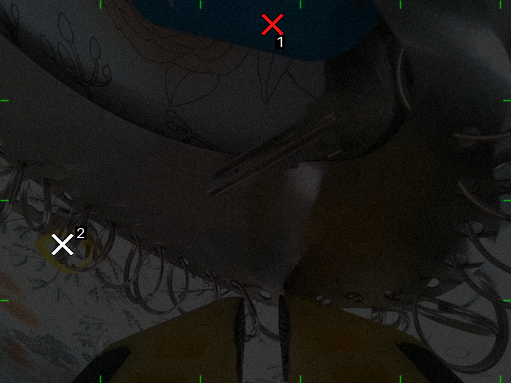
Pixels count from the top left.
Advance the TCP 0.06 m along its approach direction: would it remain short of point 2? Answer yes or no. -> no
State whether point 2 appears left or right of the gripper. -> I'm going with left.
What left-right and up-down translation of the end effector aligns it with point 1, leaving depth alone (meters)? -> Move 0.001 m to the right and 0.075 m up.
